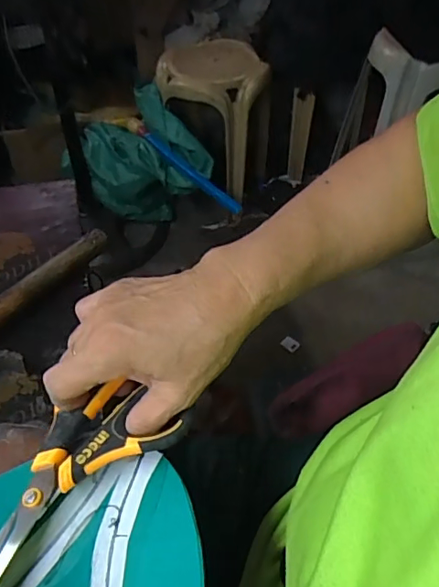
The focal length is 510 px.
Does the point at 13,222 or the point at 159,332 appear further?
the point at 13,222

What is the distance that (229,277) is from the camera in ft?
0.996

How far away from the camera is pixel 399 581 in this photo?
200 mm

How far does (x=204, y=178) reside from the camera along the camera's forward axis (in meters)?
1.451

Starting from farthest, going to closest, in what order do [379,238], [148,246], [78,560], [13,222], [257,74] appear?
[148,246], [257,74], [13,222], [379,238], [78,560]

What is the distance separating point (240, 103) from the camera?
144.4 centimetres

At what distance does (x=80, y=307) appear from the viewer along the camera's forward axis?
0.339 metres

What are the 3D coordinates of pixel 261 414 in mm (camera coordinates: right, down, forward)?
(56, 163, 669)

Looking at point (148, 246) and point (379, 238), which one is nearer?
point (379, 238)

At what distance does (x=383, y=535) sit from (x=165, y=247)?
143.7 cm

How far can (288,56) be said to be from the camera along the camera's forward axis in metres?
1.497

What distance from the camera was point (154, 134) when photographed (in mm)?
1483

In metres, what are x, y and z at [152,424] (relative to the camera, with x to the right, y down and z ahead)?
(-0.040, 0.079, 0.299)

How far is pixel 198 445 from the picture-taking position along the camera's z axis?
473 millimetres

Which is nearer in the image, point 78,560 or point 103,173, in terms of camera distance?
point 78,560

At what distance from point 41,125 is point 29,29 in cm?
38.0

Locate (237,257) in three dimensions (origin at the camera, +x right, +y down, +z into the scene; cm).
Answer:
(1.1, -2.0, 31.4)

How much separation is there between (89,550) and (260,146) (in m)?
1.595

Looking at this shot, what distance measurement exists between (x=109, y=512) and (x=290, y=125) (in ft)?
5.210

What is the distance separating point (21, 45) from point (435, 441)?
6.698 feet

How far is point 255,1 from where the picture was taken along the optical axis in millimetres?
1680

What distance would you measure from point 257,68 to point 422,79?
1.366ft

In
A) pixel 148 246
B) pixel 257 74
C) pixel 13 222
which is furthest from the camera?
pixel 148 246
